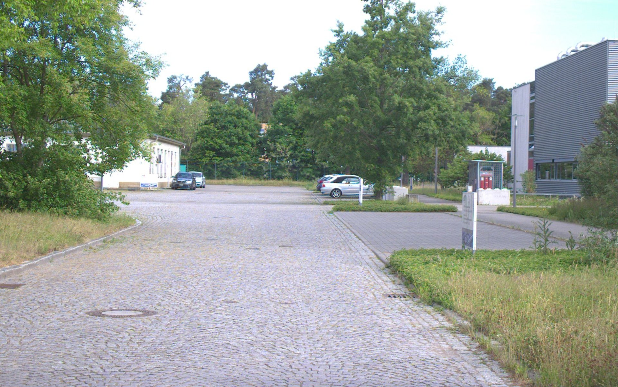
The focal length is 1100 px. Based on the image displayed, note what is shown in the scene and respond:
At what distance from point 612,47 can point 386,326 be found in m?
50.4

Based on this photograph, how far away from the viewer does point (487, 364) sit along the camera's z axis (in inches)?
373

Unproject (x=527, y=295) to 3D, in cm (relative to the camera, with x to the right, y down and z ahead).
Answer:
(265, 127, 1325)

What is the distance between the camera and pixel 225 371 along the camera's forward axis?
8623 millimetres

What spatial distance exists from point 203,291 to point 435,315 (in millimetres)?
3605

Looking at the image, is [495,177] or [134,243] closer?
[134,243]

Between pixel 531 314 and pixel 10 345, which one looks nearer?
pixel 10 345

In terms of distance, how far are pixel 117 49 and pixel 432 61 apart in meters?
30.0

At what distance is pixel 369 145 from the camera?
59740mm

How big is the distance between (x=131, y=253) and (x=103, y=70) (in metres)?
6.71

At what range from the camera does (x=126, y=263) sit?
19438mm

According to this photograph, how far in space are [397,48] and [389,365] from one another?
164ft

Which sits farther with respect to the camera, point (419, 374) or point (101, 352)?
point (101, 352)

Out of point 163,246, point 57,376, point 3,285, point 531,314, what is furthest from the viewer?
point 163,246

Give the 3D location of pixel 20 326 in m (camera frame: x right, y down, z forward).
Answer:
(-2.97, 1.41, 11.45)

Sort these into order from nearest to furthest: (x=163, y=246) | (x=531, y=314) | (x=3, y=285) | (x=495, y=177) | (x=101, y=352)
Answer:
(x=101, y=352)
(x=531, y=314)
(x=3, y=285)
(x=163, y=246)
(x=495, y=177)

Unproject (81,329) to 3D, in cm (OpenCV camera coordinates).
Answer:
(-230, 142, 1125)

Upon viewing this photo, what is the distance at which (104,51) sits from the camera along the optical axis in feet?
89.8

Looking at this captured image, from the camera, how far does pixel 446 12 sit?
5684 centimetres

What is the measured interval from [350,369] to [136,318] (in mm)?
3846

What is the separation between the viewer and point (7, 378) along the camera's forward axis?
27.4 feet

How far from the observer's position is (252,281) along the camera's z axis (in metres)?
16.7

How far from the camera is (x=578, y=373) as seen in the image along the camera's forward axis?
7994 millimetres
